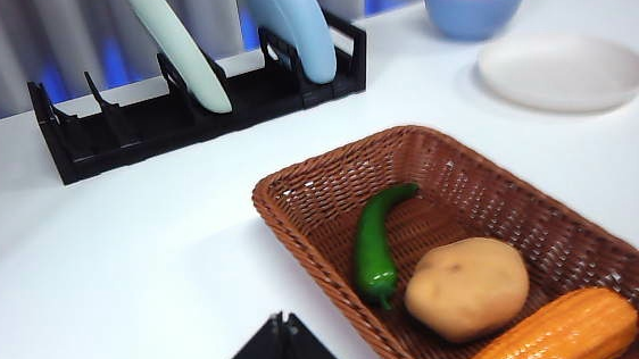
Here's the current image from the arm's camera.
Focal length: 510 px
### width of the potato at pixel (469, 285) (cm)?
about 8.4 centimetres

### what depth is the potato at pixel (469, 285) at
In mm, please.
about 345 millimetres

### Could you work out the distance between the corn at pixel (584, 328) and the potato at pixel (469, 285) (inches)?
about 2.7 inches

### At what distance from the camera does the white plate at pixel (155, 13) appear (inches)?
about 20.0 inches

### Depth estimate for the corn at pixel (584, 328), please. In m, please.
about 0.309 metres

